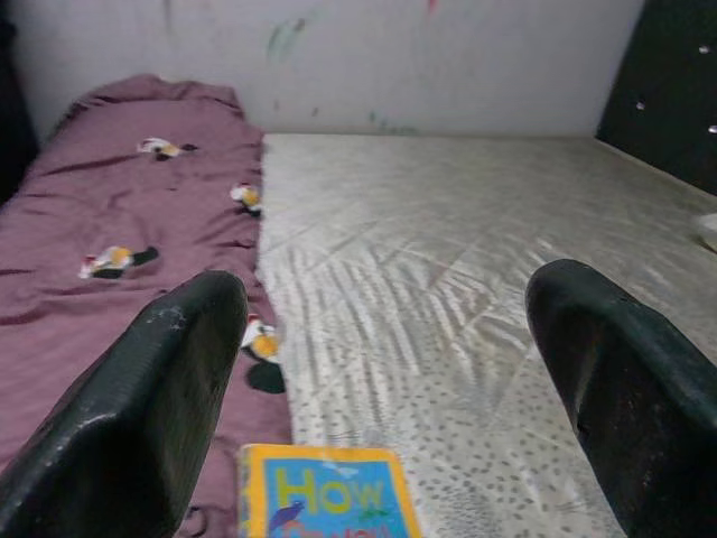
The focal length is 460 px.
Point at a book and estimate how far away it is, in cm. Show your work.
Location: (326, 508)
Opposite edges: (240, 491), (409, 491)
Apparent size = 409 − 240 = 169 px
True size ≈ 16.4 cm
Distance from the camera = focal length × true size / apparent size = 460 × 16.4 / 169 = 44.6 cm
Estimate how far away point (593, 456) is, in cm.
7.9
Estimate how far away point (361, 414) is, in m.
0.532
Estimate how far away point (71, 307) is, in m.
0.607
